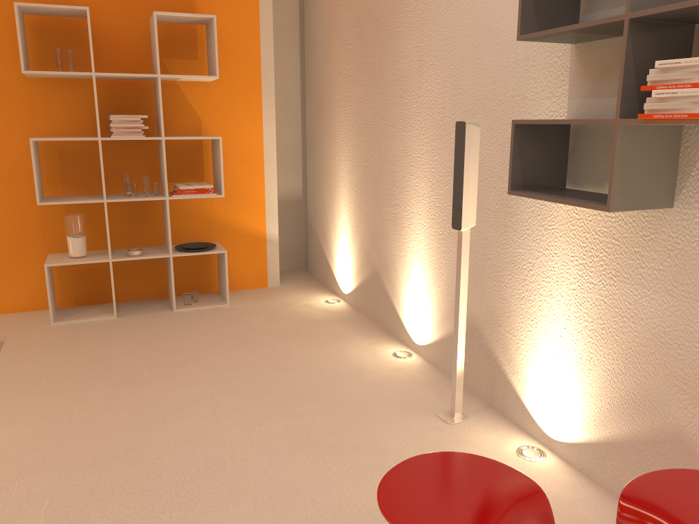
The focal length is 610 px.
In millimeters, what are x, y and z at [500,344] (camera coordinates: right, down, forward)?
(683, 374, 2749)

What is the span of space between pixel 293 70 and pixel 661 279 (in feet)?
12.9

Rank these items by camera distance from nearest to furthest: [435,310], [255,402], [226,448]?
[226,448]
[255,402]
[435,310]

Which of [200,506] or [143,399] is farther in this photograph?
[143,399]

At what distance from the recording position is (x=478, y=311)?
9.48ft

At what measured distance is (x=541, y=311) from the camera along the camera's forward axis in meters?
2.46

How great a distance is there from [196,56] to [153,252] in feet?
4.73

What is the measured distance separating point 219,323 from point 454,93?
216 cm

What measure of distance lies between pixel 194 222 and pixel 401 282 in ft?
6.00

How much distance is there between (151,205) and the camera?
446 centimetres

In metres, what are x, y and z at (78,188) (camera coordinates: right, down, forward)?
(-1.90, -0.52, 4.26)

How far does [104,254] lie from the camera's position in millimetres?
4200

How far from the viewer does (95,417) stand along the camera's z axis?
2.76 m

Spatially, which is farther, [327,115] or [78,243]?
[327,115]

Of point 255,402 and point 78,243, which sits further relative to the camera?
point 78,243

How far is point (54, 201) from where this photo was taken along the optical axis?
389 cm

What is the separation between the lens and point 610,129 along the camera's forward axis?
2.05 m

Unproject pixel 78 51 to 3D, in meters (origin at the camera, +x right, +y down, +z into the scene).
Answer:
(-1.83, -1.42, 4.08)

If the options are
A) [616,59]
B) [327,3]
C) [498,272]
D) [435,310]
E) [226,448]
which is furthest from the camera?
[327,3]

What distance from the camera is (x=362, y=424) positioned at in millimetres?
2693

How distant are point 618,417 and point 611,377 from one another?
0.14 m

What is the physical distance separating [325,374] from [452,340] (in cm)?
69

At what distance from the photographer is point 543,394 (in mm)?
2492
